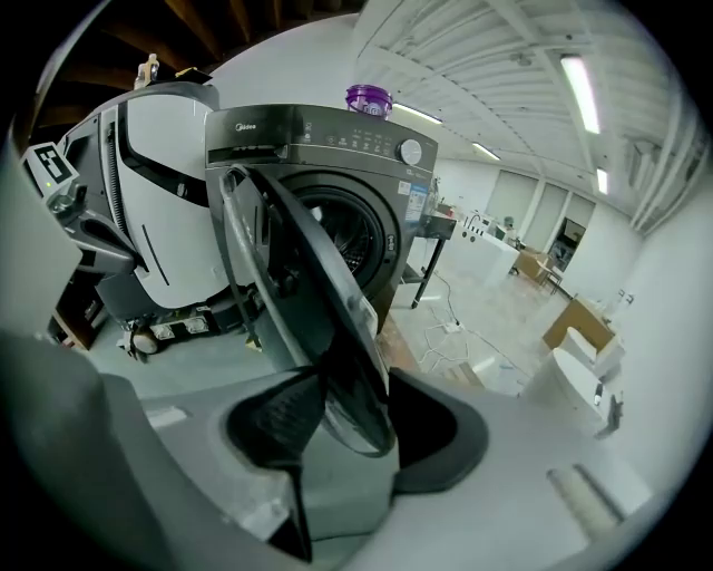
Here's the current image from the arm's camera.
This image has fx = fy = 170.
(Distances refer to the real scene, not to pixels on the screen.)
### What's the length of the vector from pixel (x=290, y=392) to pixel (x=450, y=325)? Tell me briefly.
Roughly 159.3 cm.

### Which has more distance from the camera: pixel (x=370, y=263) or pixel (x=501, y=186)? Answer in a sentence.
The more distant is pixel (x=501, y=186).

### Can you see a dark grey washing machine? Yes or no?
Yes

